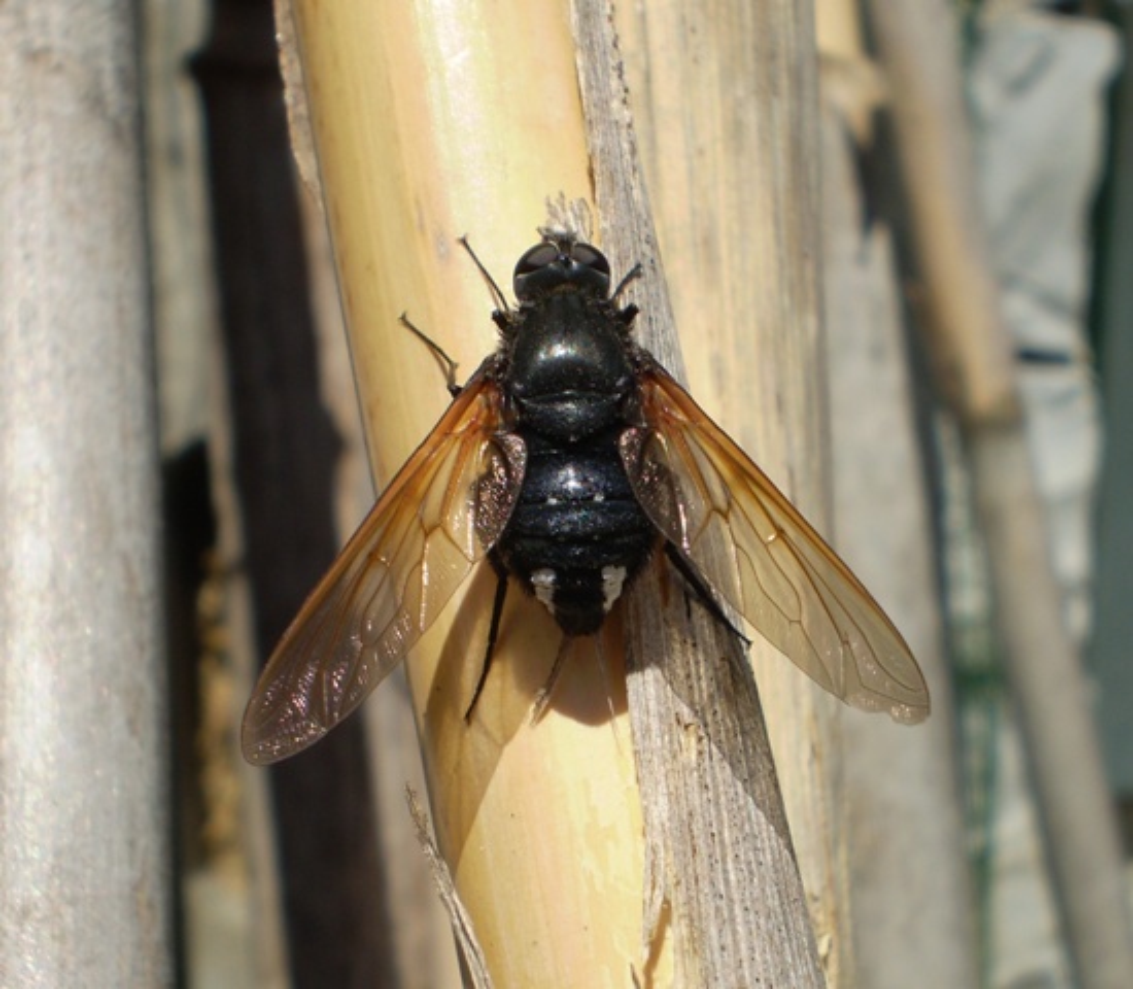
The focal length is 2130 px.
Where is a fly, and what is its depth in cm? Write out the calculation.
Location: (575, 522)
Edge pixels: (340, 553), (785, 503)
Size in the image = √((785 − 340)² + (553 − 503)²) = 448 px
True size ≈ 1.6 cm
Distance = focal length × true size ÷ size in the image = 2130 × 1.6 ÷ 448 = 7.6 cm
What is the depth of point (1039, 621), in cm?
11.0
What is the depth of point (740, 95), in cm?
7.1
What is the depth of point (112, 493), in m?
0.07
